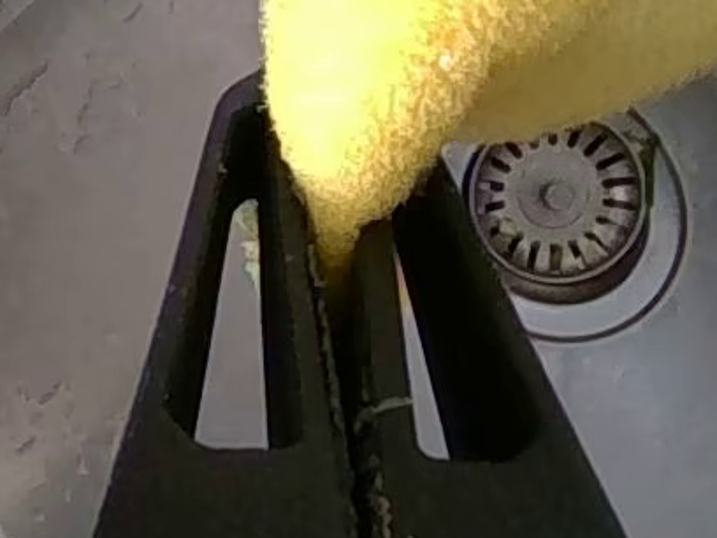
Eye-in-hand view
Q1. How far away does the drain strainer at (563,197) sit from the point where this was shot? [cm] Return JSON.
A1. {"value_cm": 53.1}

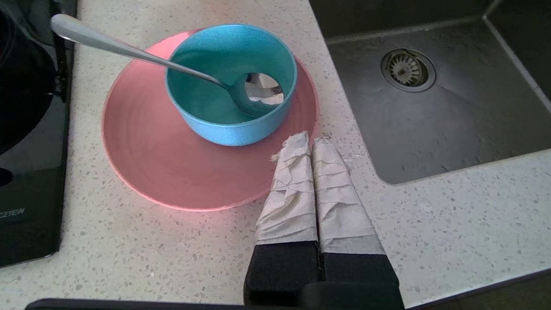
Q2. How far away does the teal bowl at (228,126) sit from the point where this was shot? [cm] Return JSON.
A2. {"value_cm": 24.1}

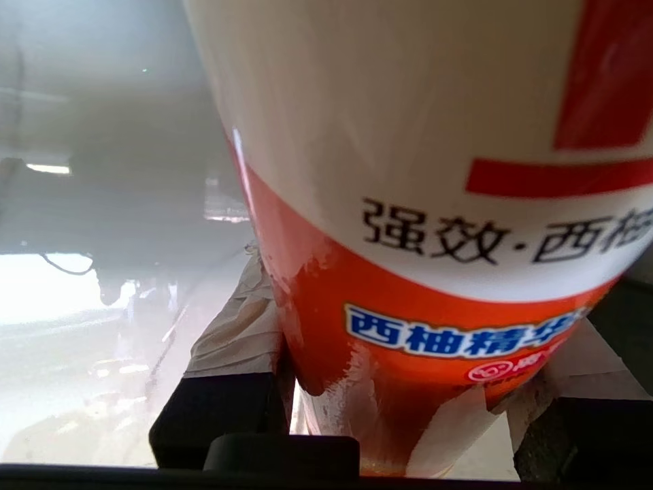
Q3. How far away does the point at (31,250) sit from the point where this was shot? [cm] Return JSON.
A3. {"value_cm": 32.4}

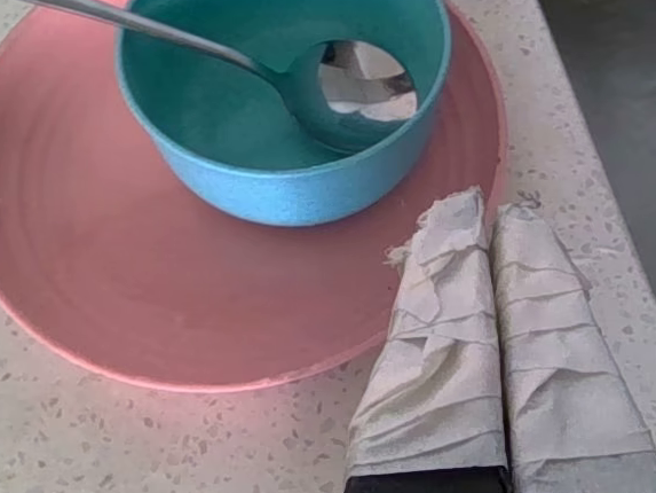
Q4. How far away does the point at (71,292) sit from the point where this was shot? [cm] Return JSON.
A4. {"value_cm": 26.8}

